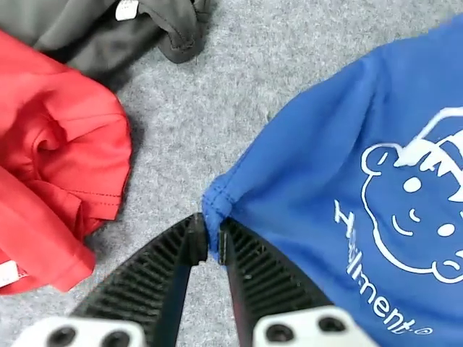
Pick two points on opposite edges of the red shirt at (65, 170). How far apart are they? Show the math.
True size ≈ 14.7 cm
Edges: (65, 66), (65, 290)
Size in the image = 290 - 66 = 224 px
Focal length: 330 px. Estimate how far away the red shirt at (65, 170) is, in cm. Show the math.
Distance = focal length * true size / size in the image = 330 * 14.7 / 224 = 21.7 cm
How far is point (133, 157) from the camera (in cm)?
24.8
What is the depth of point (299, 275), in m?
0.094
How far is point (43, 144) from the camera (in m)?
0.216
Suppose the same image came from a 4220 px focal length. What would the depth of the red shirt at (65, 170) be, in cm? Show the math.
Distance = focal length * true size / size in the image = 4220 * 14.7 / 224 = 276.9 cm
